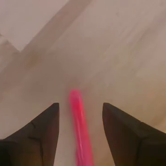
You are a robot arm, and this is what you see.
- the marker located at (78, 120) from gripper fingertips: 2.1 cm
